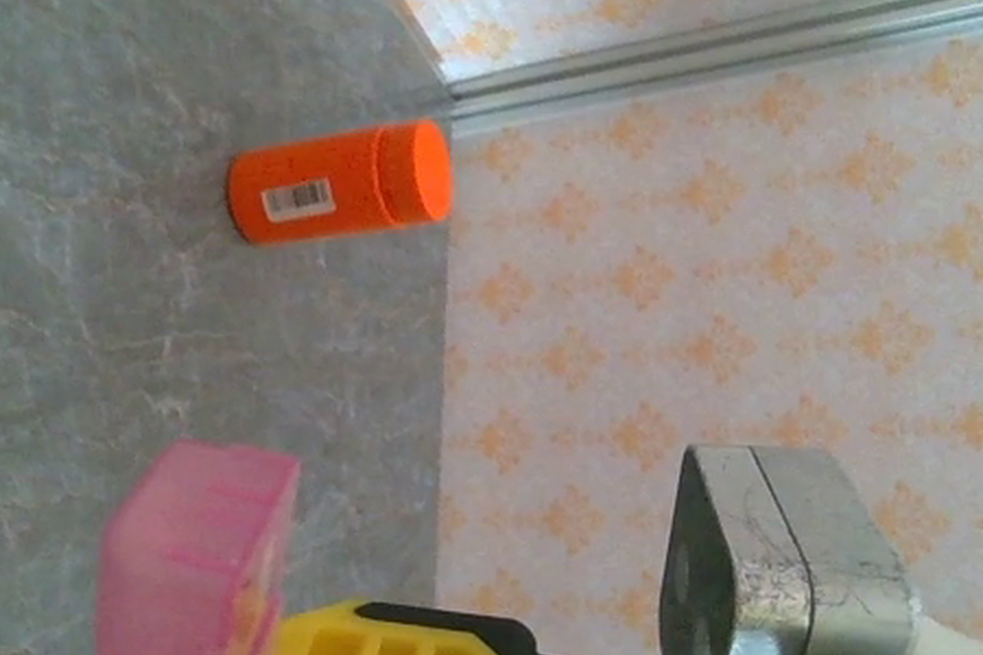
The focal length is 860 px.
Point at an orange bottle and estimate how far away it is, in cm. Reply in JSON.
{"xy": [368, 180], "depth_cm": 42.0}
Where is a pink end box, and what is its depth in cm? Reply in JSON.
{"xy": [193, 557], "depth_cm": 11.4}
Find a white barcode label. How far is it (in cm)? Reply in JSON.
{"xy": [309, 197], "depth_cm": 43.6}
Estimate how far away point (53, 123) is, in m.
0.35
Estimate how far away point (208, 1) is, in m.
0.45
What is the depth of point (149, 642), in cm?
11.7
